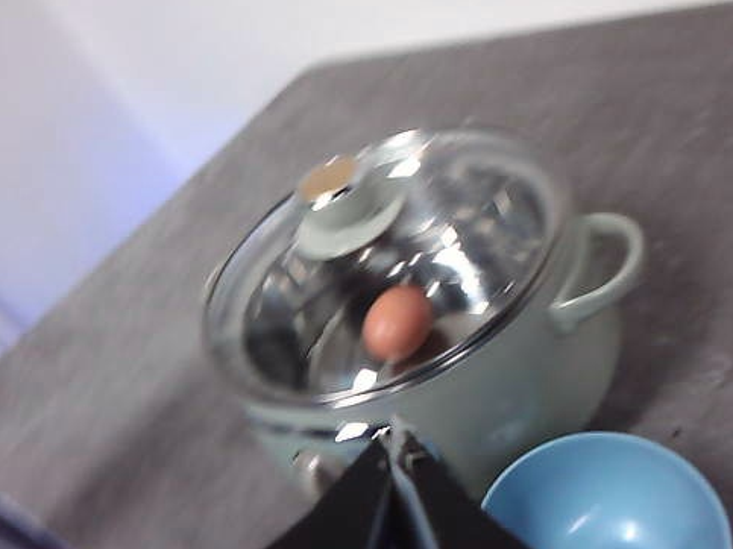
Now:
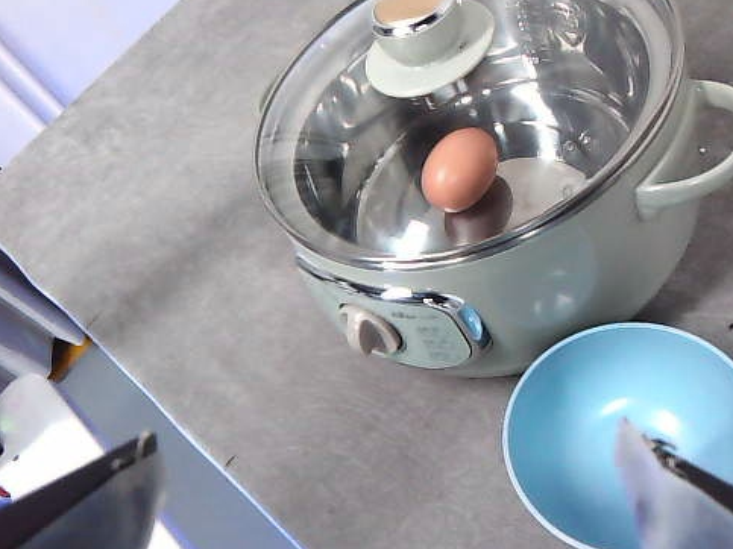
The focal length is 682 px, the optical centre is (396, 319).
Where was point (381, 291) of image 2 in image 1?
[335, 433]
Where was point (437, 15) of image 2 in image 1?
[351, 187]
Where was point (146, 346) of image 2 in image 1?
[106, 539]
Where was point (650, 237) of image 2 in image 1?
[576, 352]
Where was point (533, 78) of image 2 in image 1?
[452, 244]
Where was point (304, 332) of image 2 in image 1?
[267, 505]
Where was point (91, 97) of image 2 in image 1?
[53, 317]
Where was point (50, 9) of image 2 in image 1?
[16, 251]
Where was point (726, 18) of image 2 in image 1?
[615, 178]
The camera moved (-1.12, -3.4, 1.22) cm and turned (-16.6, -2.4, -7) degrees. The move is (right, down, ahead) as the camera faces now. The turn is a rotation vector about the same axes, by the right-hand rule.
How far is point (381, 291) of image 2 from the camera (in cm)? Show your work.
In image 1: (335, 433)
Lens distortion: small
With the camera's turn undone = (335, 433) rotated by (16.6, 2.4, 7) degrees = (363, 228)
Disparity in y = 228 − 291 = -63 px
Pixels from centre = 228 − 319 = -91 px
Depth = (focal length × move down − pixels from centre × move ahead) ÷ disparity = (682 × (-3.4) − (-91) × 1.22) ÷ (-63) = (-2318.8 − (-111.02)) ÷ (-63) = -2207.78 ÷ (-63) = 35.0 cm
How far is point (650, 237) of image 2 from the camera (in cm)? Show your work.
In image 1: (576, 352)
Lens distortion: small
With the camera's turn undone = (576, 352) rotated by (16.6, 2.4, 7) degrees = (619, 176)
Disparity in y = 176 − 237 = -61 px
Pixels from centre = 176 − 319 = -143 px
Depth = (focal length × move down − pixels from centre × move ahead) ÷ disparity = (682 × (-3.4) − (-143) × 1.22) ÷ (-61) = (-2318.8 − (-174.46)) ÷ (-61) = -2144.34 ÷ (-61) = 35.2 cm
